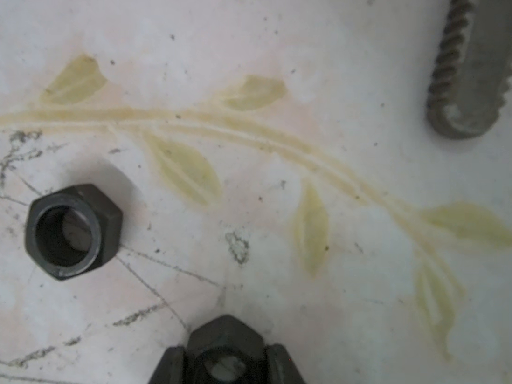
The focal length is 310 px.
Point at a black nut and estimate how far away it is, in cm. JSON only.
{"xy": [62, 239], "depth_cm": 9.8}
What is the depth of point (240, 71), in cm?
9.6
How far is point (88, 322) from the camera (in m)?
0.102
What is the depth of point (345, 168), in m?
0.095
